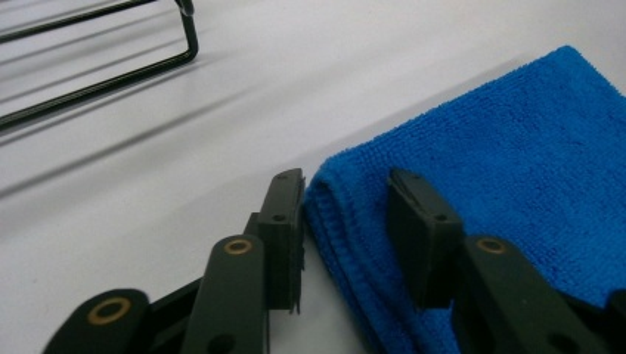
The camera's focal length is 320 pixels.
Input: Guess how far the point at (381, 102) is from the lens. Use a full sentence.
Output: By my estimate, the point at (381, 102) is 14.3 cm from the camera.
Input: Say whether the point at (418, 307) is located less than 20 cm from the camera that shot this.
Output: yes
Input: Guess how far the point at (93, 102) is from the lens. Use a full sentence.
Output: From the lens, the point at (93, 102) is about 12.4 cm away.
Input: distance camera the point at (309, 129)
Use a full sentence.
Output: The point at (309, 129) appears at a camera distance of 13.2 cm.
Input: Between the point at (369, 24) and the point at (126, 74), which is further from where the shot was taken? Use a full sentence.
Output: Comparing the point at (369, 24) and the point at (126, 74), the more distant object is the point at (369, 24).
Input: Measure the point at (381, 102) to the point at (309, 129), straight line. Use a full sentence.
Output: The direct distance between the point at (381, 102) and the point at (309, 129) works out to 3.6 cm.
Input: depth of the point at (231, 198)
Use a full sentence.
Output: The point at (231, 198) has a depth from the camera of 11.5 cm.
